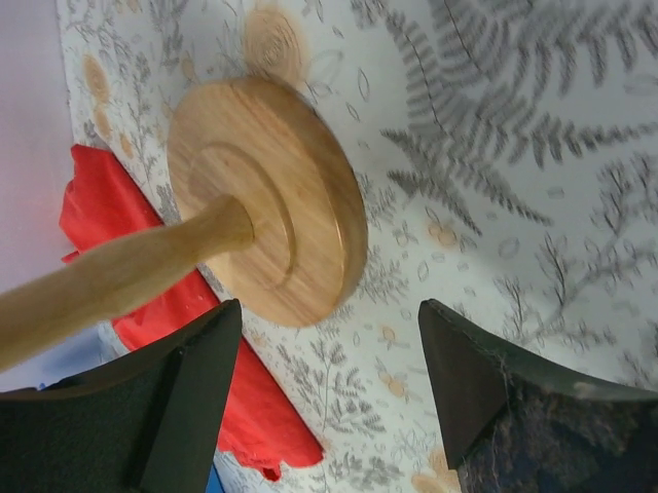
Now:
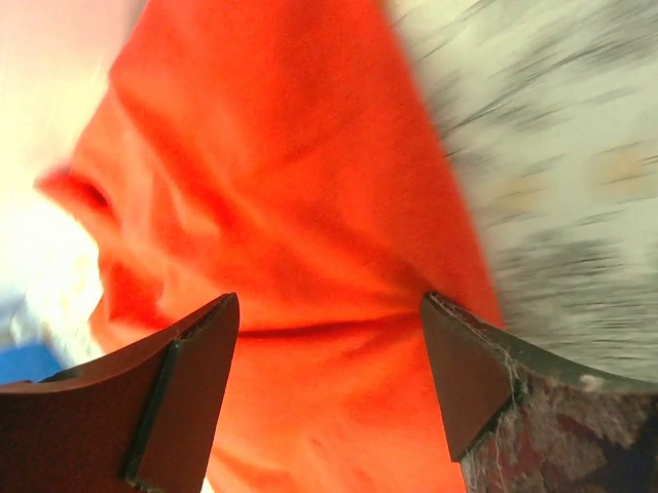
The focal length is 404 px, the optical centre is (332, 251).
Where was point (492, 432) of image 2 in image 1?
on the gripper
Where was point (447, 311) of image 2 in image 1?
on the gripper
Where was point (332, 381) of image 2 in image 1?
hidden
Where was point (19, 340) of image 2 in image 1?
hidden
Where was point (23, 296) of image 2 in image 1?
[97, 333]
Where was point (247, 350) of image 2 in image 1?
hidden
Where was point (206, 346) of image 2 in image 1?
on the gripper
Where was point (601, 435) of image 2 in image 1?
on the gripper
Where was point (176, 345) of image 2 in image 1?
on the gripper
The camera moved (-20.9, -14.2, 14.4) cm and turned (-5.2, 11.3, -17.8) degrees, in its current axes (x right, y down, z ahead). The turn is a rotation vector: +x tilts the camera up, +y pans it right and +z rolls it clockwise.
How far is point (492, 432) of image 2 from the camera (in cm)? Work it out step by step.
In image 1: it moves with the camera, so can't triangulate
Depth ~ 8.7 cm
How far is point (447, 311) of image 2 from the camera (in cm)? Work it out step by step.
In image 1: it moves with the camera, so can't triangulate
Depth ~ 12.3 cm
